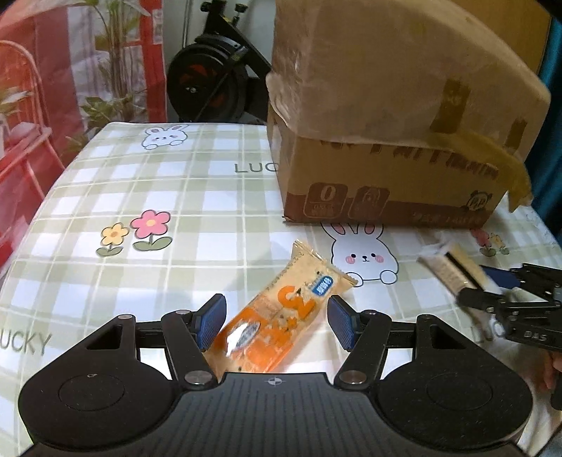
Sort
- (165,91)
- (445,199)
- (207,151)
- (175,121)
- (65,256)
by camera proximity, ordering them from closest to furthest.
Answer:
1. (65,256)
2. (445,199)
3. (207,151)
4. (165,91)
5. (175,121)

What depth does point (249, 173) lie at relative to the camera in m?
0.309

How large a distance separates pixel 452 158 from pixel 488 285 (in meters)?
0.131

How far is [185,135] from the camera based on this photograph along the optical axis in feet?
1.196

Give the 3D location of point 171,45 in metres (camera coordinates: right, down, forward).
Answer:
(-0.581, -1.042, 1.059)

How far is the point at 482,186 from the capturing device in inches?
9.15

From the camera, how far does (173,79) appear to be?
1.086 meters

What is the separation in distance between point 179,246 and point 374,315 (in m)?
0.183

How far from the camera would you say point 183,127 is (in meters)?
0.384

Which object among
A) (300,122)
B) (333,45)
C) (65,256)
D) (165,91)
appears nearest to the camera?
(333,45)

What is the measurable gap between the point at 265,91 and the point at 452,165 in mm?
1043

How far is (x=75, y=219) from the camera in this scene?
0.230 m

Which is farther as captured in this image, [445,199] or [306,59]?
[445,199]

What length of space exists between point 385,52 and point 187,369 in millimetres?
200

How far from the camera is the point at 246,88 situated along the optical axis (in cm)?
104.3

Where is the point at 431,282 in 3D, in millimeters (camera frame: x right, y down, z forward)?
(155, 45, 229)

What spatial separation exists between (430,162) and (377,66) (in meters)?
0.109

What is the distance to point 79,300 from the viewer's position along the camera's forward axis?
174 mm

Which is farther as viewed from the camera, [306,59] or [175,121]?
[175,121]

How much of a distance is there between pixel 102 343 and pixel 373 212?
0.813 ft

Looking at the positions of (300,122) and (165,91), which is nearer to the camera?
(300,122)

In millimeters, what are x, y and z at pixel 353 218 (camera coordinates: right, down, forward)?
(77, -18, 257)

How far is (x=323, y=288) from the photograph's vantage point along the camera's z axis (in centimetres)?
17.8
